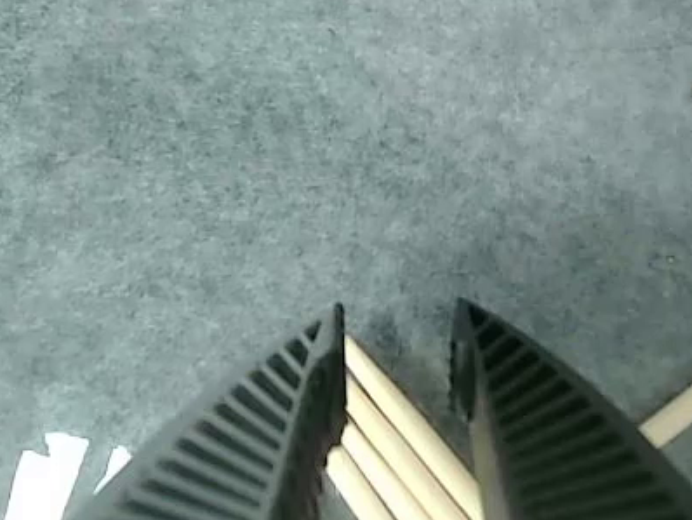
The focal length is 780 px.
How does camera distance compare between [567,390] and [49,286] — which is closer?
[567,390]

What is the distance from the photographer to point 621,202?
0.16 metres

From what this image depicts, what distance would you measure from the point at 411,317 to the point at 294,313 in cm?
2.5

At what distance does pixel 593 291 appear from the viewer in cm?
16.2

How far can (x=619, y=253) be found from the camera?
0.16m

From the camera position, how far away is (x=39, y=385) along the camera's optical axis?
175mm

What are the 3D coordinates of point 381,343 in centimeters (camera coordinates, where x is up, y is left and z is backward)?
(-1.7, -0.8, -16.7)

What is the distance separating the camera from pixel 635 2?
161 millimetres

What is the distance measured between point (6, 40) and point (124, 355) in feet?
0.24

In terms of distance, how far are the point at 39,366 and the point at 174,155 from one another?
0.173ft

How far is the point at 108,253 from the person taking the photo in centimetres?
17.3

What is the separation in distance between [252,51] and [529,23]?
0.06 metres

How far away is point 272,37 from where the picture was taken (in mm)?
168

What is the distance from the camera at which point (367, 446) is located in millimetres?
160

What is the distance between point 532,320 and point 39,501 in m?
0.11

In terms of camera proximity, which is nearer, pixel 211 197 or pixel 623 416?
pixel 623 416

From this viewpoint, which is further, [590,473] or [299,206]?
[299,206]

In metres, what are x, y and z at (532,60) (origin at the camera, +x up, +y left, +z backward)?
(0.043, -0.040, -0.163)

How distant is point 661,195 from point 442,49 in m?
0.06

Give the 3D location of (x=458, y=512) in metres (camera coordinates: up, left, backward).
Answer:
(-0.048, -0.022, -0.155)

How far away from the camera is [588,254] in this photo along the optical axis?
0.532 ft
